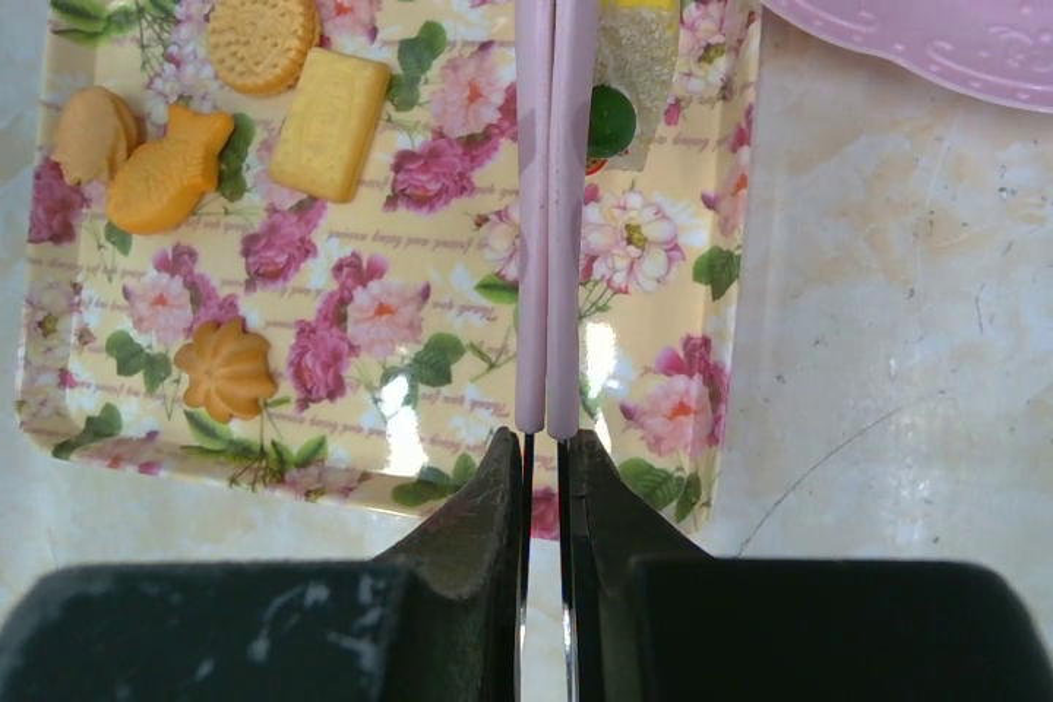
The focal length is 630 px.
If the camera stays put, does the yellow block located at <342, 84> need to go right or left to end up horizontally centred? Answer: right
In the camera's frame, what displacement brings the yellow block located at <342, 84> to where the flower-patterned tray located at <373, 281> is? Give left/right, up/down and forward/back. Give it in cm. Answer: right: 1.1 cm, down: 7.5 cm and forward: 0.5 cm
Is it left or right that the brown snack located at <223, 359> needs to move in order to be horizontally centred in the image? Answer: right
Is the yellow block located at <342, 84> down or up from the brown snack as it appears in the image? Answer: up
